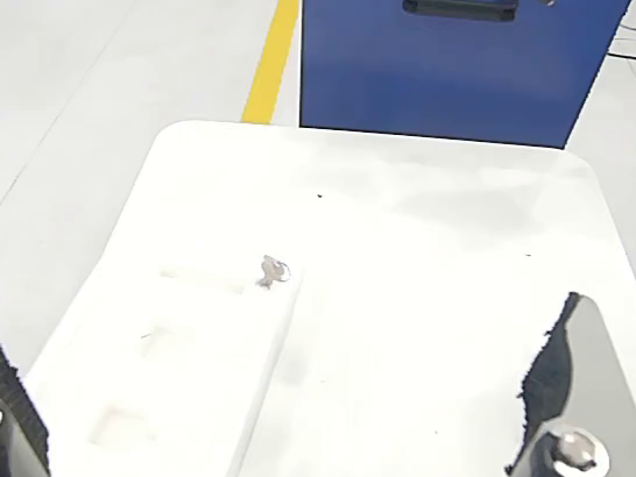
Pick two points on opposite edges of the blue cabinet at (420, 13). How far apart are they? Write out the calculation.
True size ≈ 40.8 cm
Edge pixels: (303, 6), (619, 26)
Apparent size = √((619 − 303)² + (26 − 6)²) = 317 px
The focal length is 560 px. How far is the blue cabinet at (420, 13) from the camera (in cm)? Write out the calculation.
Depth = focal length × true size / apparent size = 560 × 40.8 / 317 = 72.1 cm
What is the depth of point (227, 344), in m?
0.518
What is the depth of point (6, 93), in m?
1.954
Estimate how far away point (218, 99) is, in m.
1.924
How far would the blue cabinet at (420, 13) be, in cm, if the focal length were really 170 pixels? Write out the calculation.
Depth = focal length × true size / apparent size = 170 × 40.8 / 317 = 21.9 cm
